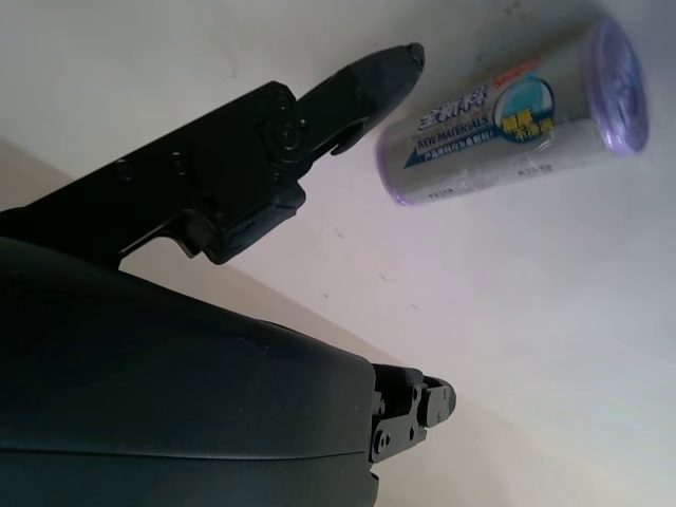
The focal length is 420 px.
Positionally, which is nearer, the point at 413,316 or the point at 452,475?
the point at 413,316

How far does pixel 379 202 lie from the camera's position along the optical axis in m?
0.329

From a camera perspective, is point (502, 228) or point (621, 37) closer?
point (621, 37)

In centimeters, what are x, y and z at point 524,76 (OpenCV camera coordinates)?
(7.2, -7.3, 16.8)

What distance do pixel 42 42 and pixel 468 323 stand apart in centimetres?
48.1

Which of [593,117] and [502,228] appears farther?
[502,228]

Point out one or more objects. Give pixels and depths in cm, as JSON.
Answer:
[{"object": "printed label", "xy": [514, 119], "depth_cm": 17.1}]

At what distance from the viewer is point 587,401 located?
436mm

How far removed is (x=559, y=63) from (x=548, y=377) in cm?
36.8

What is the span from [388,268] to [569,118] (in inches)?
10.40

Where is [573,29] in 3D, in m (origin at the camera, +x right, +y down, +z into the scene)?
(0.093, -0.093, 0.170)

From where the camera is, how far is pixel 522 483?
0.747 m

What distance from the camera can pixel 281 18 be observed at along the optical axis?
0.769 feet

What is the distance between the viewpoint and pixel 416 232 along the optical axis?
1.109 feet

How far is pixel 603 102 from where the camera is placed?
0.147 m

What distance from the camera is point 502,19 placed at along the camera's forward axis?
0.590ft

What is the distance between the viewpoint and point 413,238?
345mm

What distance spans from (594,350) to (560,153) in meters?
0.258
